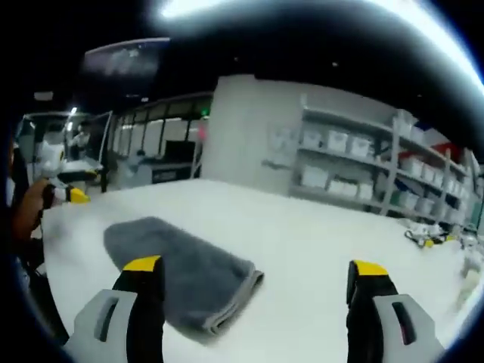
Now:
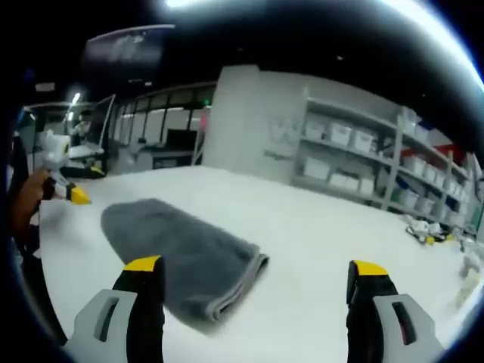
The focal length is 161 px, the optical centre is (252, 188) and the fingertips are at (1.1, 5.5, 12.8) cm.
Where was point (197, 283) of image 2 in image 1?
[195, 300]
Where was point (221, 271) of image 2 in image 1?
[217, 289]
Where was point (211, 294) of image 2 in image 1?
[208, 310]
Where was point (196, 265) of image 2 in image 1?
[194, 283]
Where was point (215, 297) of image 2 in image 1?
[212, 313]
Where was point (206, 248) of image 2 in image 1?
[202, 267]
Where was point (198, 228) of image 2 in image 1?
[195, 247]
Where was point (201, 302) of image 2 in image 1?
[199, 318]
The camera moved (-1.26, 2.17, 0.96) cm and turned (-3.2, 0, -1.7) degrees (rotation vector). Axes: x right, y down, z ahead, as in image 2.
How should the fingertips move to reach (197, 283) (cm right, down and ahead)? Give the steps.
Same point in image 1: (195, 300)
Lens distortion: too large to triangulate
Estimated depth ~ 17.2 cm
Right of the camera ~ -7.1 cm
Down from the camera ~ 12.3 cm
From the fingertips = (right, down, depth) - fingertips = (-7.1, 12.3, 17.2) - (1.1, 5.5, 12.8) = (-8.2, 6.8, 4.4) cm
Between the fingers? no
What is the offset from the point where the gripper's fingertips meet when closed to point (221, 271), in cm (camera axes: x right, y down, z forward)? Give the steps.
Same point in image 1: (217, 289)
Lens distortion: too large to triangulate
Estimated depth ~ 20.3 cm
Right of the camera ~ -4.4 cm
Down from the camera ~ 11.8 cm
From the fingertips = (right, down, depth) - fingertips = (-4.4, 11.8, 20.3) - (1.1, 5.5, 12.8) = (-5.5, 6.3, 7.5) cm
Between the fingers? no
